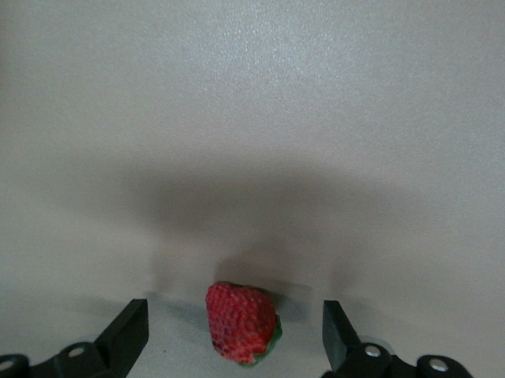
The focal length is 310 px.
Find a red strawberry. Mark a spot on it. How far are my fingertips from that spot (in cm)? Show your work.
Where the fingertips would meet: pixel (235, 307), depth ~ 16.4 cm
Red strawberry: pixel (241, 311), depth ~ 13.4 cm
Ahead = object depth - fingertip depth = 13.4 - 16.4 = -3.0 cm
Right of the fingertips ~ 0.4 cm
Down from the fingertips ~ -1.0 cm
Distance = sqrt(ahead**2 + right**2 + down**2) = sqrt((-3.0)**2 + 0.4**2 + (-1.0)**2) = 3.2 cm
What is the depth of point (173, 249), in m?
0.149
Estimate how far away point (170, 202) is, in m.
0.144
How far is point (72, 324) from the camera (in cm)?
16.0
